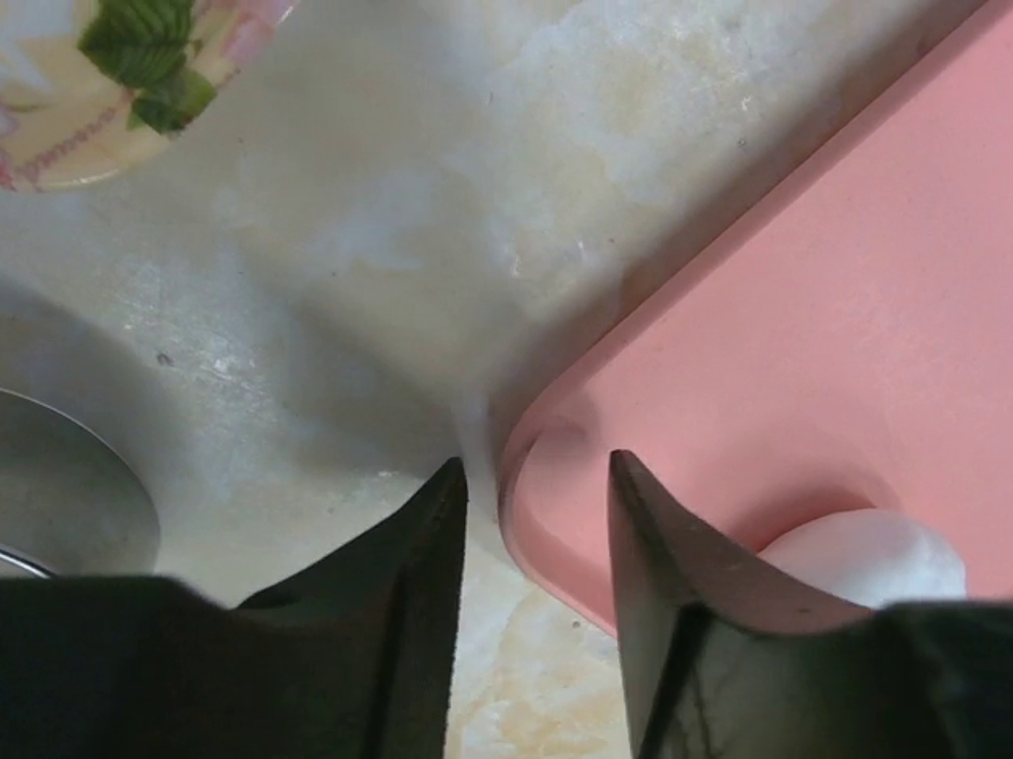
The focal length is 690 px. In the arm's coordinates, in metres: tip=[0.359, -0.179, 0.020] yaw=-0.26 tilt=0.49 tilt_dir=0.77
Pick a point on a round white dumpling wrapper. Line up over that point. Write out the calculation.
Round white dumpling wrapper: at (866, 554)
Going straight down, the gripper lands at: (534, 456)
Offset right in the image ≈ 0.079 m
Offset up in the image ≈ -0.029 m
Image right, in the arm's axes = (cos(yaw), sin(yaw)) = (cos(-0.26), sin(-0.26)) = (0.966, -0.257)
Image up, in the arm's axes = (-sin(yaw), cos(yaw)) = (0.257, 0.966)
Move = offset right × image right + offset up × image up = 0.079 × (0.966, -0.257) + (-0.029) × (0.257, 0.966) = (0.069, -0.048) m
Target = tip + move = (0.359, -0.179) + (0.069, -0.048) = (0.428, -0.227) m
Distance to move = √(0.069² + (-0.048)²) = 0.084 m
Lined up to begin with (within 0.02 m)? 0.084 ≥ 0.02, so no
